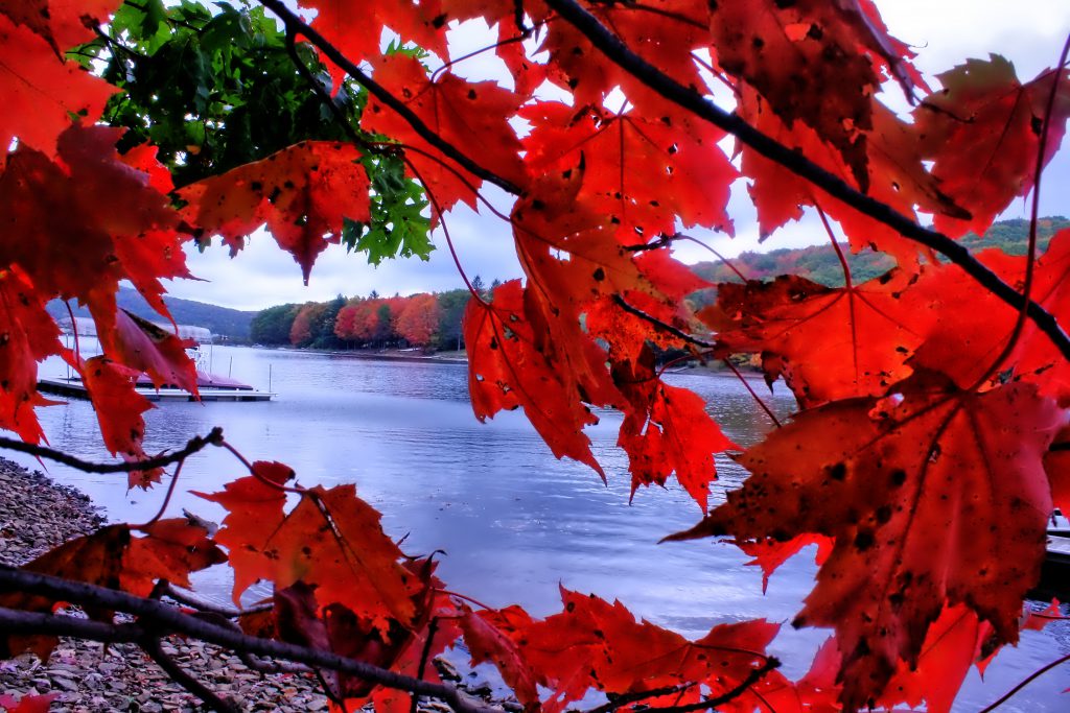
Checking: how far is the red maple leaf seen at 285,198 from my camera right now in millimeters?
About 366 millimetres.
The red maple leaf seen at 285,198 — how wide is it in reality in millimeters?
About 90 millimetres.
